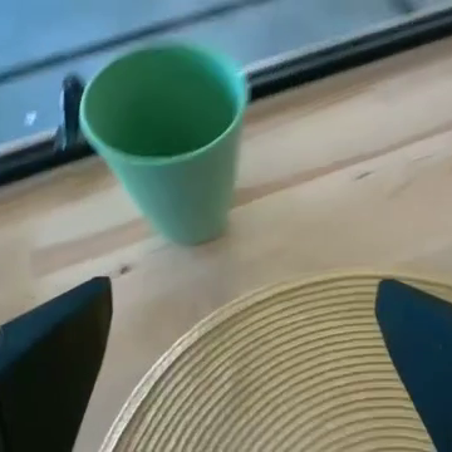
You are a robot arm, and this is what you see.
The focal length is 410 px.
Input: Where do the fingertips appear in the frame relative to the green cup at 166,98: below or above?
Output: Below
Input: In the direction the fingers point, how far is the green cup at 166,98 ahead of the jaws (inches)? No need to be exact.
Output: ~7 in
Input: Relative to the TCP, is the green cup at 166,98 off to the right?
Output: Nope
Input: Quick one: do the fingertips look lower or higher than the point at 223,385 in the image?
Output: Higher
